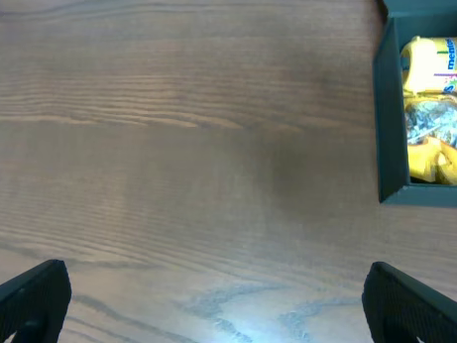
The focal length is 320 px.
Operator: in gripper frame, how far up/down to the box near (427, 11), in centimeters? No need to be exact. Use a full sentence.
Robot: The gripper's vertical error to the box near (427, 11), expressed in its own frame, is 7 cm up.
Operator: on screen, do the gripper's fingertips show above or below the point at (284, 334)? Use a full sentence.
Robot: The gripper's fingertips appear above the point at (284, 334) in the image.
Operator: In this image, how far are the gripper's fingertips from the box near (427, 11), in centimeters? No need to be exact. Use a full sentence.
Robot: The distance from the fingertips to the box near (427, 11) is 36 cm.
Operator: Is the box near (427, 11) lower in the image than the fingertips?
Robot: No.
